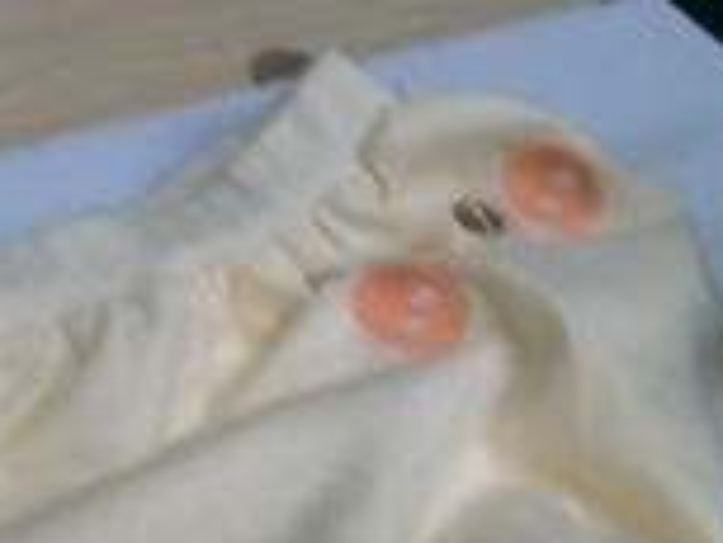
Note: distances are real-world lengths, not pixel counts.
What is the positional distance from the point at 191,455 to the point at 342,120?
13.1 cm

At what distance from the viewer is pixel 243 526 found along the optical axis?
0.208 metres

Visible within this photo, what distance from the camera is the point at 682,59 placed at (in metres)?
0.537

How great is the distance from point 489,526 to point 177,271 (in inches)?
3.86

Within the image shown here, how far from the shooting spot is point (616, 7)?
1.793 ft

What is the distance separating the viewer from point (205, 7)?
43.7 cm

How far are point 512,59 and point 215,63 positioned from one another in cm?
13.5

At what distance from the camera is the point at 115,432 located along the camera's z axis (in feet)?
0.724

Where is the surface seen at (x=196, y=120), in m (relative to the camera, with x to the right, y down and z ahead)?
(-0.056, -0.050, 0.345)

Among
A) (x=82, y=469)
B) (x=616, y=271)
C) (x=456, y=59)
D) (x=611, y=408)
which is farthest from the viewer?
(x=456, y=59)

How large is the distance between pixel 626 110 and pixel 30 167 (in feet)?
0.915

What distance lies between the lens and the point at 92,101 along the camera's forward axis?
0.363m

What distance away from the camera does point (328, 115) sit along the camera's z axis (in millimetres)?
311

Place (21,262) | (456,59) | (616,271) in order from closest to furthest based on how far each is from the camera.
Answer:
1. (21,262)
2. (616,271)
3. (456,59)

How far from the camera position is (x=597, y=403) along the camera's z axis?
0.271m

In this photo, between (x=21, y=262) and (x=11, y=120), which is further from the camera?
(x=11, y=120)

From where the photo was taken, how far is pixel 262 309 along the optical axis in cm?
27.7

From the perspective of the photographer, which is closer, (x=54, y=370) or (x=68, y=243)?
(x=54, y=370)

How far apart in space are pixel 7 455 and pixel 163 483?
3.5 cm

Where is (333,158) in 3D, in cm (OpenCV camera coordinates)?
(-0.9, -3.3, 30.8)

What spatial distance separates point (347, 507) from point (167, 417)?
4.5 centimetres

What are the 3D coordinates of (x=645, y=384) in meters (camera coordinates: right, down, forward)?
(0.073, 0.030, 0.280)

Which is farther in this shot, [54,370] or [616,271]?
[616,271]
